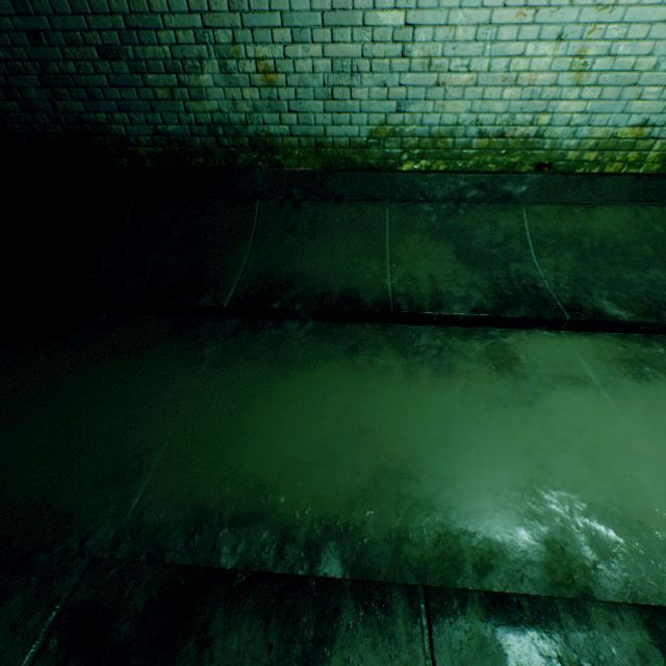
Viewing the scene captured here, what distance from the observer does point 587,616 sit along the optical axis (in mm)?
1131

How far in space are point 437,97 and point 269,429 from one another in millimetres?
2957

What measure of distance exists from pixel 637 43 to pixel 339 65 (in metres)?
2.24

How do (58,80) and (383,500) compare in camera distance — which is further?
(58,80)

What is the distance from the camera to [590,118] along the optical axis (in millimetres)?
2814

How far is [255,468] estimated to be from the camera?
1670 mm

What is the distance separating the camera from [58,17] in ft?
8.65

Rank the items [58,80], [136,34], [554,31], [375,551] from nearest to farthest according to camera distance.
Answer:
1. [375,551]
2. [554,31]
3. [136,34]
4. [58,80]

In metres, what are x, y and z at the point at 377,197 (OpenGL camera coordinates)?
(0.43, 1.33, -3.26)

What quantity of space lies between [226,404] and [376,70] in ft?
9.32

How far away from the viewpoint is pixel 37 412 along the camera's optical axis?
1.94m

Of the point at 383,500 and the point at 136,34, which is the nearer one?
the point at 383,500

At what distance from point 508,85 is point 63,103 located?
12.8 ft

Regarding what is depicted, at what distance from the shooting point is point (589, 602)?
45.8 inches

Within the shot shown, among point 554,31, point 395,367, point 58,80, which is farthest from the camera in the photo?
point 58,80

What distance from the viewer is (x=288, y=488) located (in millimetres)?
1594

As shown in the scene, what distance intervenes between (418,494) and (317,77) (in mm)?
3171

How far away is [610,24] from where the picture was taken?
244 cm

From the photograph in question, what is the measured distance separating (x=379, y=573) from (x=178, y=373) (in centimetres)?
162

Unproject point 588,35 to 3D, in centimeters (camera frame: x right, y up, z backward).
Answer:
(191, 222, -249)

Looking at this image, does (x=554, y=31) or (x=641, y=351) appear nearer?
(x=641, y=351)

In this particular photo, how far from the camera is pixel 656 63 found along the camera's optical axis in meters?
2.56

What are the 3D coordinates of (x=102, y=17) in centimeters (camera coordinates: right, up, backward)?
(-181, 248, -262)
